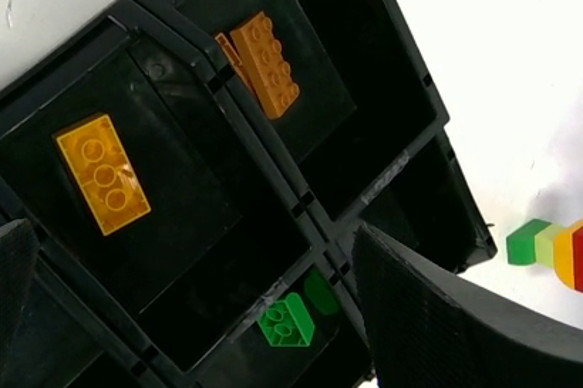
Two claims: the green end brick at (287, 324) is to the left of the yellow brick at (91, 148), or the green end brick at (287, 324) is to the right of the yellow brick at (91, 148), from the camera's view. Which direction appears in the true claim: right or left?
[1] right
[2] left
1

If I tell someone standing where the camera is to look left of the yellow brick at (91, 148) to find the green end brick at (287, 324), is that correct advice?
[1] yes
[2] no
2

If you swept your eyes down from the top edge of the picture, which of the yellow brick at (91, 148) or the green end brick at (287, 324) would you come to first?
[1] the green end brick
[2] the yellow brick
2

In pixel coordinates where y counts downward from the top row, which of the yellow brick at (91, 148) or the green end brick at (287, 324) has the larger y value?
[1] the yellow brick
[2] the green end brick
2

